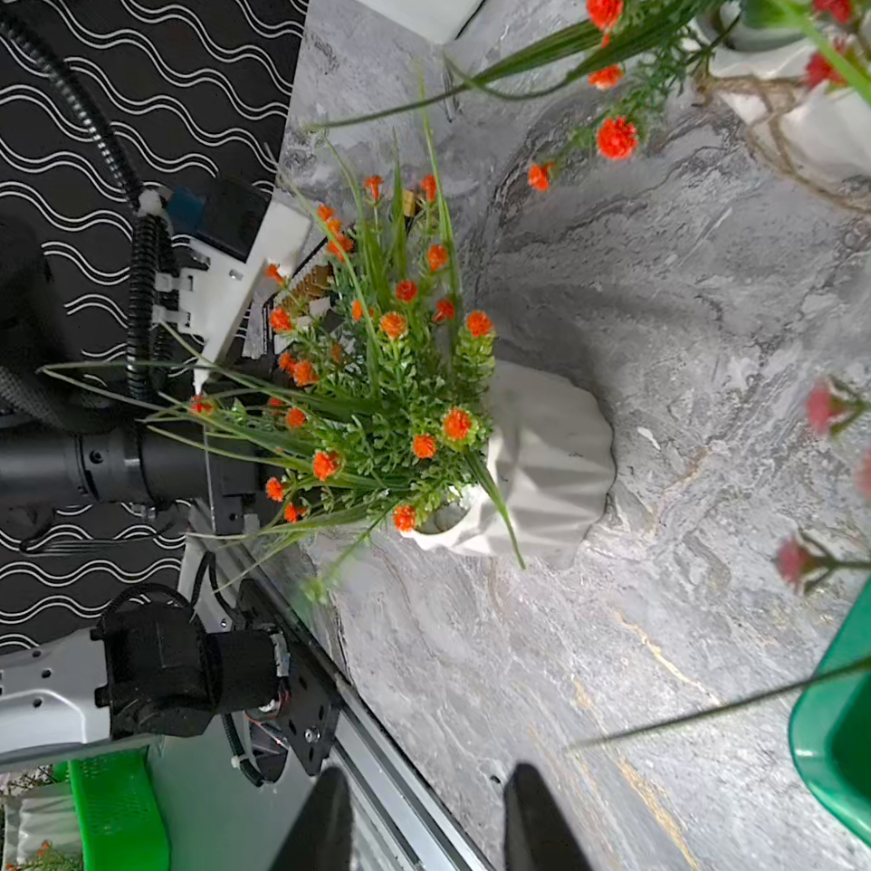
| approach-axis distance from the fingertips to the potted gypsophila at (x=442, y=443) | 13.0cm |
